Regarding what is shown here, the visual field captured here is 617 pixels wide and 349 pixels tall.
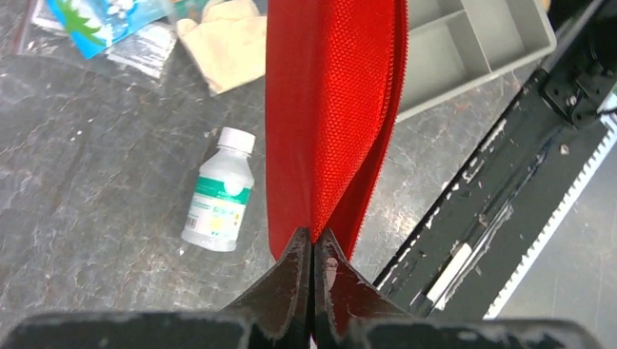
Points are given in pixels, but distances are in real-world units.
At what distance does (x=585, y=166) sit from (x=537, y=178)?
0.066 meters

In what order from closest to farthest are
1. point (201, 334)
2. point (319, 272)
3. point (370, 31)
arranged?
point (201, 334)
point (319, 272)
point (370, 31)

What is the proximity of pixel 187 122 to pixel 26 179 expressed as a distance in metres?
0.137

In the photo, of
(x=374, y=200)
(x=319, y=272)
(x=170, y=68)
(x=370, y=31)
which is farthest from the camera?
(x=374, y=200)

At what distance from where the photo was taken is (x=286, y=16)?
0.502ft

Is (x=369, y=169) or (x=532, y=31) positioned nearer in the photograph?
(x=369, y=169)

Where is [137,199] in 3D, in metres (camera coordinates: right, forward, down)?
(-0.147, 0.358, 0.022)

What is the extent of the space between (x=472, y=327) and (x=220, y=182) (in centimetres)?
30.9

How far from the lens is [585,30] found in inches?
17.89

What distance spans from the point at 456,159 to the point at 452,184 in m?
0.027

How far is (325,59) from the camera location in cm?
12.5

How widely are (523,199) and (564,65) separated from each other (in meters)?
0.158

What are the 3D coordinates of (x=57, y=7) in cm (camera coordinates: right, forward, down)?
(-19.8, 32.8, -13.2)

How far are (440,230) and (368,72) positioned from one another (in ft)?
1.070

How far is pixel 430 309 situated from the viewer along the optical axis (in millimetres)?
412

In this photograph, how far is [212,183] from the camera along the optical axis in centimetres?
33.0

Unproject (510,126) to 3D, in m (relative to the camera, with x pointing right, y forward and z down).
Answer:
(0.220, 0.441, -0.053)

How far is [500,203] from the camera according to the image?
1.423 feet

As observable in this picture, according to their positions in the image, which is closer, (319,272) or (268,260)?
(319,272)

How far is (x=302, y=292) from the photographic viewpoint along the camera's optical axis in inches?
3.36

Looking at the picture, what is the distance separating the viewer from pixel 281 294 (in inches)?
3.27

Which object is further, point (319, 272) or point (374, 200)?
point (374, 200)

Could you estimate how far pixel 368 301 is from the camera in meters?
0.079
